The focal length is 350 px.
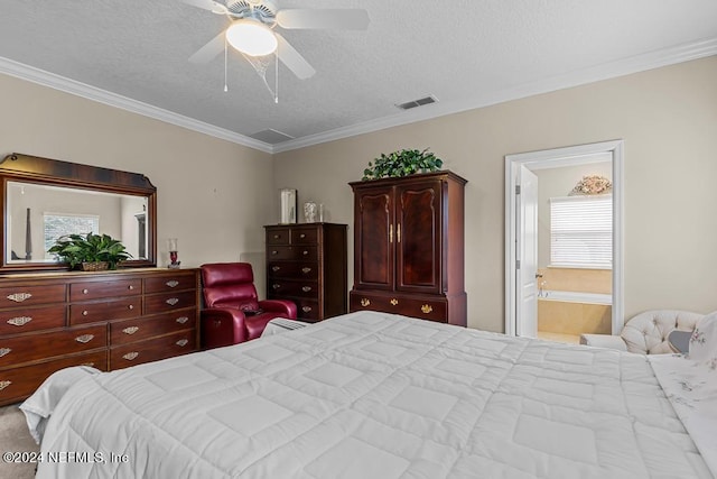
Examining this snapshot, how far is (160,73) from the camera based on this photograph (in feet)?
9.98

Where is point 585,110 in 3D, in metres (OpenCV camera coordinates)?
(2.02, -1.15, 3.09)

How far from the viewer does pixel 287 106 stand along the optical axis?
3764 millimetres

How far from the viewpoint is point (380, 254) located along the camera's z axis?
3.58m

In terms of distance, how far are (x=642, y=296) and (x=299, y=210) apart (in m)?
3.92

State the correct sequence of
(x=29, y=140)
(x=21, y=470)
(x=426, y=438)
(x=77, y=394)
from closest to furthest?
(x=426, y=438), (x=77, y=394), (x=21, y=470), (x=29, y=140)

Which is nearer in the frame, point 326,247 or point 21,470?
point 21,470

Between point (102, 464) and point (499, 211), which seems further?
point (499, 211)

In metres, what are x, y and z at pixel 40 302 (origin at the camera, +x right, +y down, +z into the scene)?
(-2.44, 0.48, 2.67)

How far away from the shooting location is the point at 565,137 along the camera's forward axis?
3176 millimetres

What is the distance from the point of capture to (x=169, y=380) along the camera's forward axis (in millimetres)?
1296

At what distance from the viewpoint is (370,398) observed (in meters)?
1.17

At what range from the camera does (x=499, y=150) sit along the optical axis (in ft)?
11.5

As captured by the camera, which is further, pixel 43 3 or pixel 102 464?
pixel 43 3

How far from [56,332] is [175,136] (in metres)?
2.37

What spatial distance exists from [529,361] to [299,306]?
3122 mm

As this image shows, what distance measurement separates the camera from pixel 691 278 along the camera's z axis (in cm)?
269

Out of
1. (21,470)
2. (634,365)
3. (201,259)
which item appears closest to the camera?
(634,365)

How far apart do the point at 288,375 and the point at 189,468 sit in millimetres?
538

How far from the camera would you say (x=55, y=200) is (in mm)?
3176

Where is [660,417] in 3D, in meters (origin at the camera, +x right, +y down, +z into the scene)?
(0.89, 0.52, 1.02)

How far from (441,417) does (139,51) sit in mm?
3243

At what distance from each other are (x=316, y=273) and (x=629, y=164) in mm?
3202
